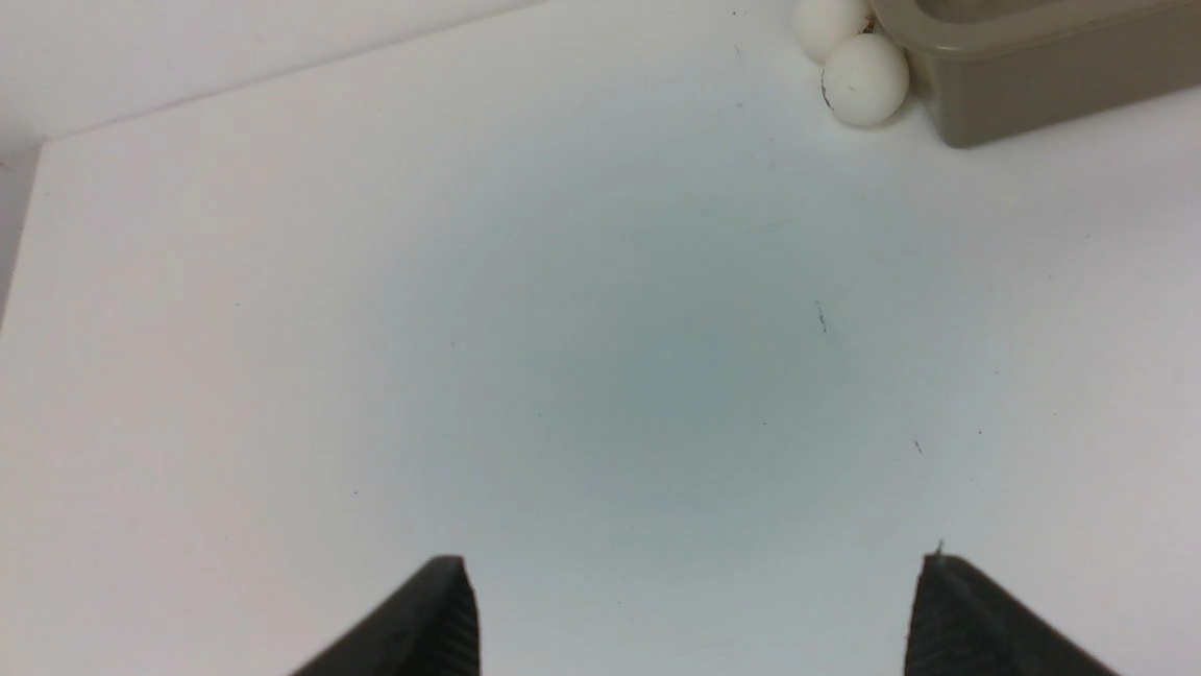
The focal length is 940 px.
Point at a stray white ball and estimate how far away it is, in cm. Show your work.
Position in the image: (863, 79)
Endpoints: (844, 44), (888, 117)
Size in the image = √((888 - 844)² + (117 - 44)²) = 85 px
True size ≈ 3.8 cm
Distance from the camera = focal length · true size / size in the image = 940 · 3.8 / 85 = 42.0 cm
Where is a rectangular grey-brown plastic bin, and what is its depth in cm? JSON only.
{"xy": [1026, 64], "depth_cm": 36.7}
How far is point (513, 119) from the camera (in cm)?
49.0
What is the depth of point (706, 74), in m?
0.483
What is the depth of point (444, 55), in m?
0.525
